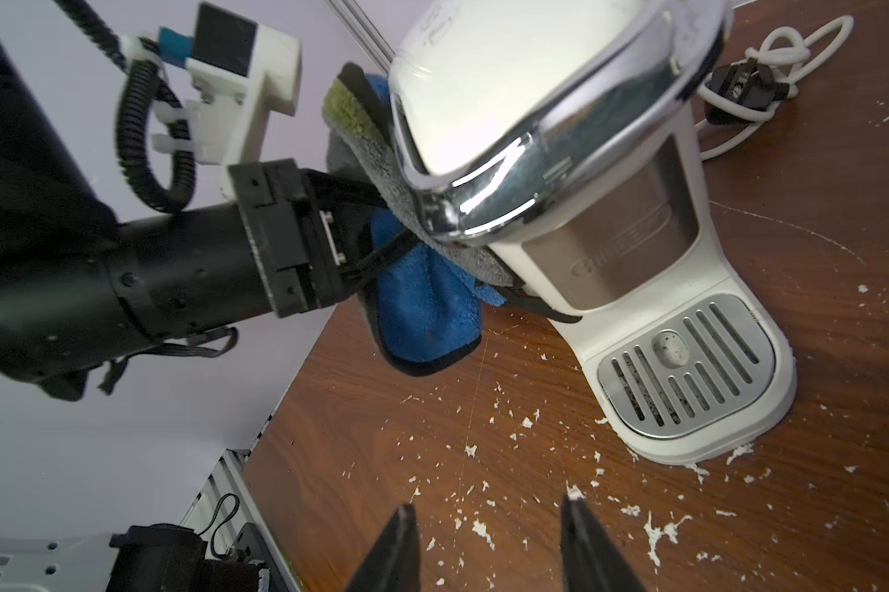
- lens-to-white coffee machine at 522,54 distance: 12.2 cm
- lateral and vertical gripper move to the white coffee machine at 522,54: right 1.4 cm, up 10.1 cm
- end effector tip to the cloth at 426,314 distance: 15.3 cm
- the drip tray at 687,372 forward distance from tips along the tool axis: 14.2 cm
- fingertip-to-drip tray at 687,372 lateral offset: right 13.5 cm
